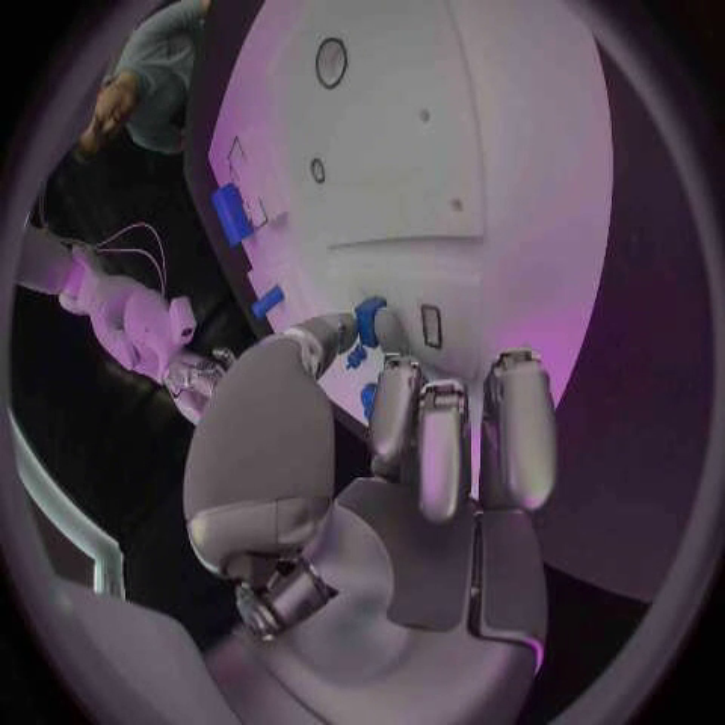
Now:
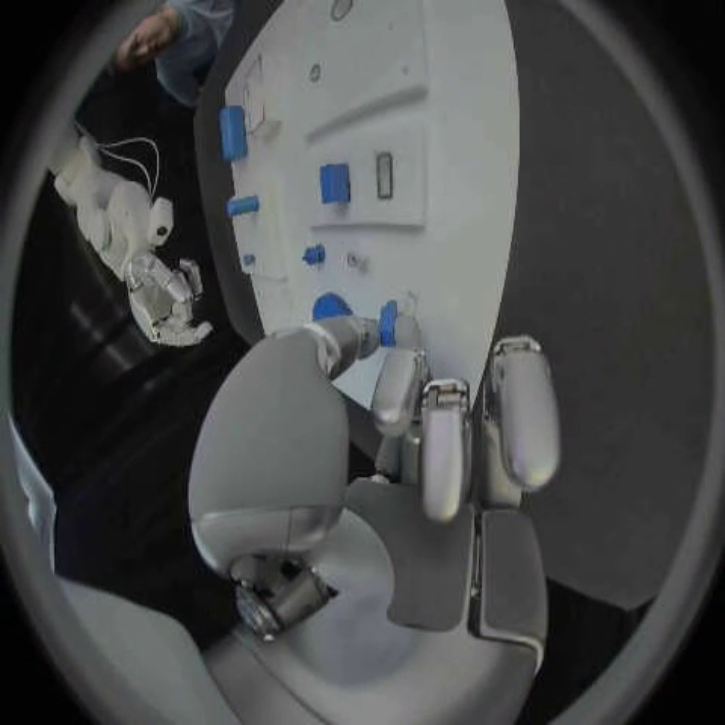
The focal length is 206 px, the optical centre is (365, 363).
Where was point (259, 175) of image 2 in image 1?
[276, 263]
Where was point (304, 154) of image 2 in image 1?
[326, 260]
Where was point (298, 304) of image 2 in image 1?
[343, 378]
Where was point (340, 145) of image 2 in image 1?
[371, 264]
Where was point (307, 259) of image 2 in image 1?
[352, 364]
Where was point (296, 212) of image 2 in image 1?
[329, 312]
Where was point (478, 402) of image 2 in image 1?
hidden
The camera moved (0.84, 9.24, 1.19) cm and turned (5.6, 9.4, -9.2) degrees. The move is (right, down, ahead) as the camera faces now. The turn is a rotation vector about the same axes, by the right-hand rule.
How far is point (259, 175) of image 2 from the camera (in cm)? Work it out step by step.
Same point in image 1: (276, 263)
Lens distortion: too large to triangulate
Estimated depth ≈ 19.1 cm
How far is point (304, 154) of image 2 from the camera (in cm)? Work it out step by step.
Same point in image 1: (326, 260)
Lens distortion: too large to triangulate
Estimated depth ≈ 14.3 cm
